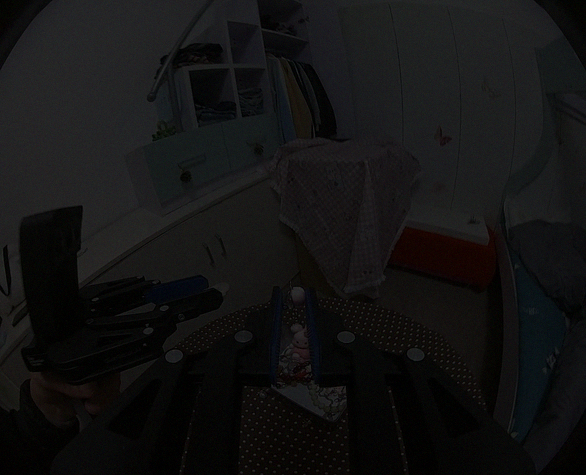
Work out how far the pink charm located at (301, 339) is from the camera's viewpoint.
31.9 centimetres

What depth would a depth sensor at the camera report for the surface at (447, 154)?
111.7 centimetres

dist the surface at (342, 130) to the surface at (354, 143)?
30.7 centimetres

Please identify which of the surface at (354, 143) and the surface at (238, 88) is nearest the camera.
The surface at (238, 88)

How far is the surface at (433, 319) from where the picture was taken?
102.3 centimetres

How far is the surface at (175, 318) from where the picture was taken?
13.3 centimetres

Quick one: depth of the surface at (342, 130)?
139.4 centimetres

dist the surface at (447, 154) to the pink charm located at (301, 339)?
144.0 centimetres

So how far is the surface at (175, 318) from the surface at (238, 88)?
121.4 centimetres

